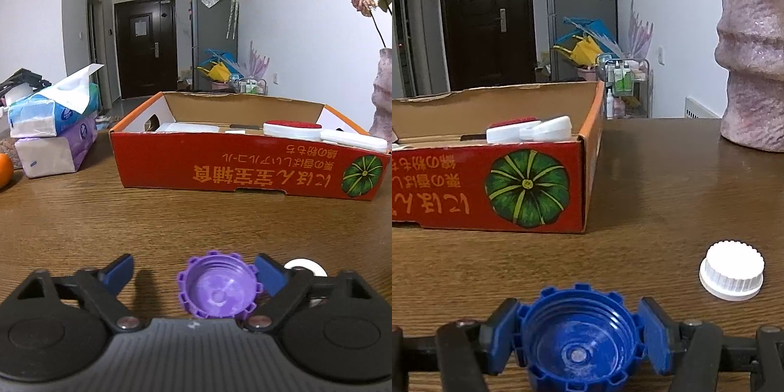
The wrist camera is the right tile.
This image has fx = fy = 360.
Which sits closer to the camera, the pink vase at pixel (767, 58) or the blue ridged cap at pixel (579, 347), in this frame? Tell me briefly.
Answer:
I'd say the blue ridged cap.
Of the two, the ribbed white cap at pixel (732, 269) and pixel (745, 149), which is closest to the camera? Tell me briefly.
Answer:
The ribbed white cap at pixel (732, 269) sits closer.
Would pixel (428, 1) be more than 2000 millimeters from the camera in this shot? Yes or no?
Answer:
yes
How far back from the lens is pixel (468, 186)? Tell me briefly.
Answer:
Pixel (468, 186) sits about 238 millimeters away.
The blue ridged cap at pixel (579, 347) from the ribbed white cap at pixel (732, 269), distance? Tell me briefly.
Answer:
They're about 106 millimeters apart.
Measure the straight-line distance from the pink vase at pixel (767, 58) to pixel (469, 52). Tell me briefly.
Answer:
About 4490 millimeters.
